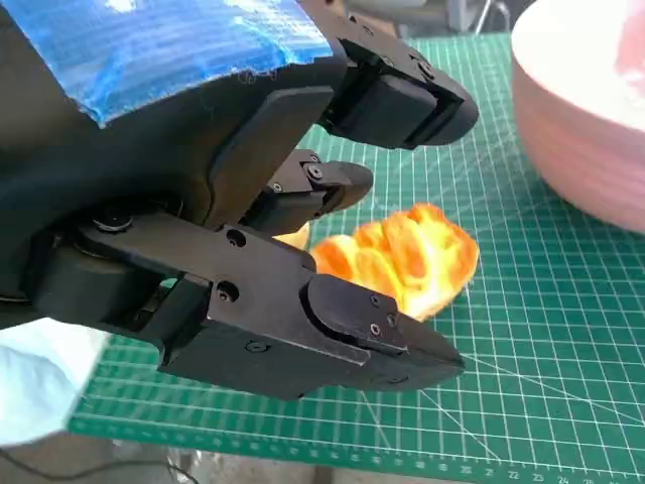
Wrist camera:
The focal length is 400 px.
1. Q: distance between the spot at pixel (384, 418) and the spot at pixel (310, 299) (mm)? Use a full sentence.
As the crow flies, the spot at pixel (384, 418) to the spot at pixel (310, 299) is 136 mm.
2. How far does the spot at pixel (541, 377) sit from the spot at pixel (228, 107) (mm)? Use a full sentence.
The actual distance between the spot at pixel (228, 107) and the spot at pixel (541, 377) is close to 195 mm.
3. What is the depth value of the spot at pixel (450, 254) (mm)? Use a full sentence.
The spot at pixel (450, 254) lies at roughly 195 mm from the camera.
